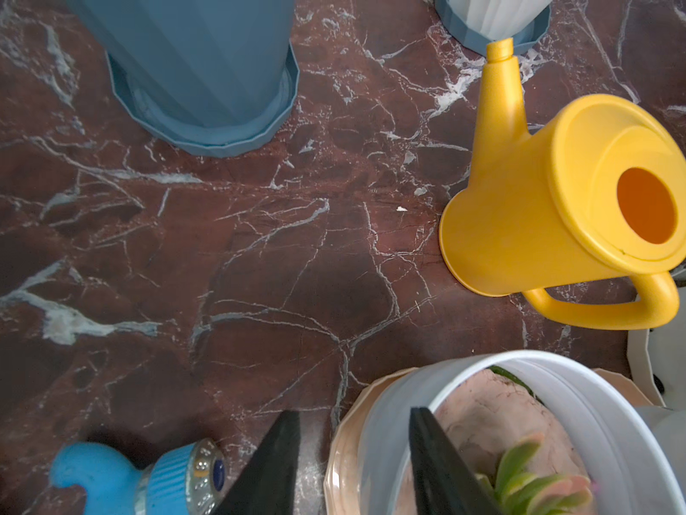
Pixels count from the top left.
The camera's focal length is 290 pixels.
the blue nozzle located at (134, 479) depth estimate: 16.2 centimeters
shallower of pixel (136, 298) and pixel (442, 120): pixel (136, 298)
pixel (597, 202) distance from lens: 13.6 centimeters
